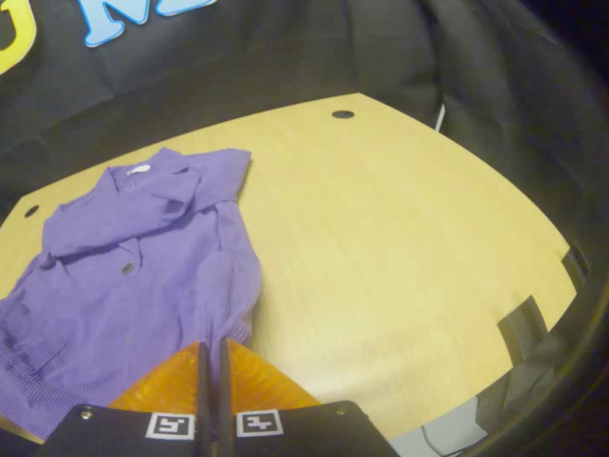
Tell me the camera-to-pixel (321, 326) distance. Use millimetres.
235 mm

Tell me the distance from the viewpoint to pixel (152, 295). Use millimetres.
237 mm

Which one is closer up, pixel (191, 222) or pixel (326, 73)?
Pixel (191, 222)

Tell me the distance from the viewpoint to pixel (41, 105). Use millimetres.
396 mm

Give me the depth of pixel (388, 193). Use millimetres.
360 mm

